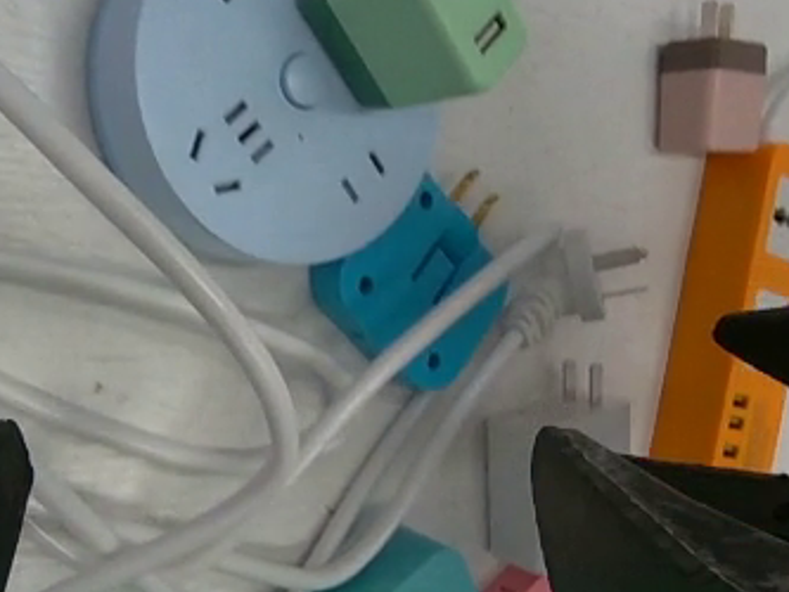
Carrying the orange power strip to the plug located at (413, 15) means a horizontal move to the left in the frame.
Along the camera's depth axis, the orange power strip relative to the round blue socket hub is farther.
the depth move for the plug to reach the orange power strip, relative to the camera, is farther
Along the image's vertical axis, the orange power strip is displaced from the plug in this direction: down.
If the round blue socket hub were picked up and set down at the orange power strip, it would have traveled across the image to the right.
